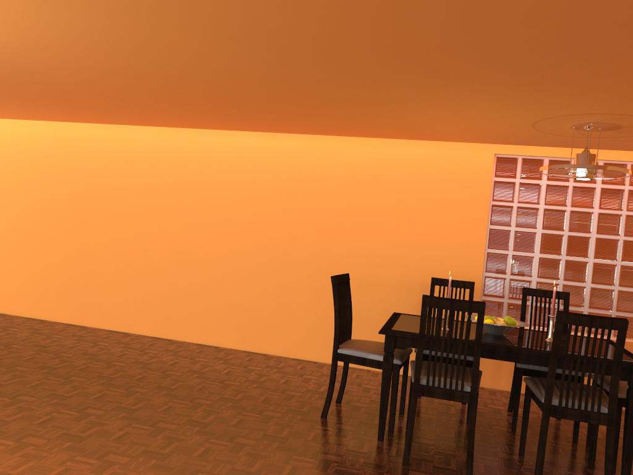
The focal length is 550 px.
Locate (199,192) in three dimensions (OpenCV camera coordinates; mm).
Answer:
(-979, -374, 4581)

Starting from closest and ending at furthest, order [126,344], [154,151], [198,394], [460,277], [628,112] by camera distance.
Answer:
[628,112] < [198,394] < [460,277] < [126,344] < [154,151]

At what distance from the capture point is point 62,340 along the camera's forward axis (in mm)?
4270

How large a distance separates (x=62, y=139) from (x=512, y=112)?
12.9ft

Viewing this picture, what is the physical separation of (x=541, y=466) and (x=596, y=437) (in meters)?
0.48

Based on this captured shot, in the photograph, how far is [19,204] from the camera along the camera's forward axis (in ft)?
16.4

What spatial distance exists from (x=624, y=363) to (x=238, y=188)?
9.89ft

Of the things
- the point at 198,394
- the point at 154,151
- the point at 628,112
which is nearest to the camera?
the point at 628,112

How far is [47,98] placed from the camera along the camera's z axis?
344cm

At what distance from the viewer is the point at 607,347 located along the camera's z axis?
7.70 ft

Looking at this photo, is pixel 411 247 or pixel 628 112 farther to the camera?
pixel 411 247

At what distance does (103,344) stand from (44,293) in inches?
42.9

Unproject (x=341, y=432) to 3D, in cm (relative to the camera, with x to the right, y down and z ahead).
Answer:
(13, 103, 289)

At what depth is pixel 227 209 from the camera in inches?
178

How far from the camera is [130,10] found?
1.79 metres

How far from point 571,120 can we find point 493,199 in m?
1.31

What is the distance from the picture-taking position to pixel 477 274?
4.04 m

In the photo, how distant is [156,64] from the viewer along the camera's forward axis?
2421 mm

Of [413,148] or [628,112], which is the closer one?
[628,112]

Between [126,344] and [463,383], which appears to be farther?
[126,344]

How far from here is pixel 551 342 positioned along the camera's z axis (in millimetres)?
2854

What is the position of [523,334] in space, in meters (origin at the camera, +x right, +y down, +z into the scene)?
(1.15, 0.54, 3.05)

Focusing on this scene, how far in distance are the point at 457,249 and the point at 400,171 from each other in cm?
73
